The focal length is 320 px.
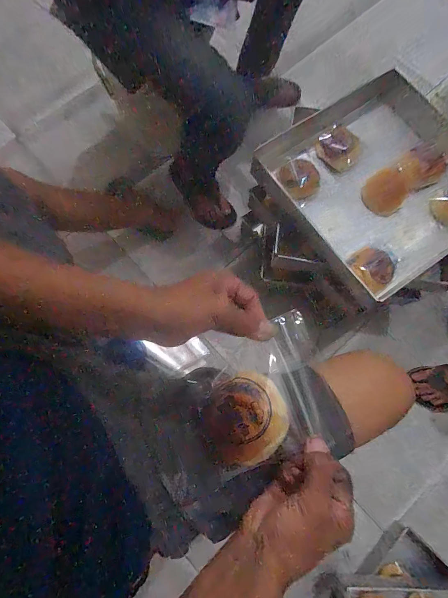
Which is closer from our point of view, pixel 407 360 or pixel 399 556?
pixel 399 556

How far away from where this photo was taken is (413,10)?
1.338 metres

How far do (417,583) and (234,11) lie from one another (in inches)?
48.89

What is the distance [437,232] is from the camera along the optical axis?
0.719 m

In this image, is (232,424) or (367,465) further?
(367,465)

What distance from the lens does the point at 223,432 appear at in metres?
0.326

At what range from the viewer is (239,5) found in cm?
71.4

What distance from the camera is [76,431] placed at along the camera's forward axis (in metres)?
0.308

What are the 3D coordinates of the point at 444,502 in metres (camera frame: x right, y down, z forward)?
(0.549, 0.516, 0.785)

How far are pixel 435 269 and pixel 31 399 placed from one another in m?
0.757

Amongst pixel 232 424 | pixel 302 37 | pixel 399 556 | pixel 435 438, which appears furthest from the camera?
pixel 302 37

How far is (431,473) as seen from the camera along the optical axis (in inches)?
30.82

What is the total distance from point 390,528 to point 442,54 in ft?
5.604

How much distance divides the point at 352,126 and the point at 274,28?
10.46 inches

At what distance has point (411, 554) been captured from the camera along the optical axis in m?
0.704

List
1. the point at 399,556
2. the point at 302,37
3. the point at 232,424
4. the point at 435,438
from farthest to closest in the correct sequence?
the point at 302,37 > the point at 435,438 > the point at 399,556 > the point at 232,424

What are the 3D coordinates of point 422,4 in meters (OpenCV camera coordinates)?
(0.730, -1.075, 1.332)

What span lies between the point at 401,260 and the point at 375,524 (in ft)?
2.019

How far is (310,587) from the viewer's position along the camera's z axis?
0.722 metres

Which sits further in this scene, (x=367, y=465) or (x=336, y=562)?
(x=367, y=465)

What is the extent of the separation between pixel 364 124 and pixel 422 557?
0.998 m

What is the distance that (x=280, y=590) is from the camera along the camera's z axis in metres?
0.256

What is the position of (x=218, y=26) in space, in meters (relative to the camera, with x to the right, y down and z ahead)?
(-0.015, -0.552, 0.718)
